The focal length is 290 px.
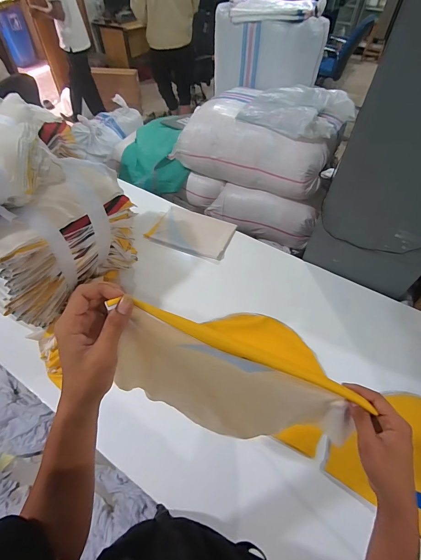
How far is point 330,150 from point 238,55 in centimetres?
90.3

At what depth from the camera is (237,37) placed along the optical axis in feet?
5.040

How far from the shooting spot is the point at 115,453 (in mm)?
645

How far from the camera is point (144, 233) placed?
3.564 feet

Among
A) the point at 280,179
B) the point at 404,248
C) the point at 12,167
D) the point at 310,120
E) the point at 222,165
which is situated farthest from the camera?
the point at 222,165

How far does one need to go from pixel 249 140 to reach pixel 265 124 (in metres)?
0.090

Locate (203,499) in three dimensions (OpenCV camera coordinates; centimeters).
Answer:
(-1.4, 47.6, 61.8)

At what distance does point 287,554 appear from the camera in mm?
562

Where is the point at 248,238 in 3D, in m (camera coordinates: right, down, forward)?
(0.141, -0.155, 1.069)

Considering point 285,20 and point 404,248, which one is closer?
point 404,248

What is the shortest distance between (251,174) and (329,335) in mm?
794

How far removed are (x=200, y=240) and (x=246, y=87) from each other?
1.174 metres

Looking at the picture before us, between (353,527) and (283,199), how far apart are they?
1.157m

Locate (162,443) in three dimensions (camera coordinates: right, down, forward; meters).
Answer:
(-0.112, 0.382, 0.667)

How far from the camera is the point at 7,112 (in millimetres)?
1121

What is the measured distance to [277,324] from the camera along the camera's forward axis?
2.677 feet

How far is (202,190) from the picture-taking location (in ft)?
4.983

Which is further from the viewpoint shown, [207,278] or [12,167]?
[207,278]

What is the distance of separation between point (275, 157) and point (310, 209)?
0.923ft

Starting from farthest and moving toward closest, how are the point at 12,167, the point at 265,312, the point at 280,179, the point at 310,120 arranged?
the point at 280,179, the point at 310,120, the point at 265,312, the point at 12,167

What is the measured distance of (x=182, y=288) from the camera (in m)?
0.943

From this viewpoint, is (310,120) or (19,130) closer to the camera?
(19,130)

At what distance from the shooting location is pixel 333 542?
21.89 inches
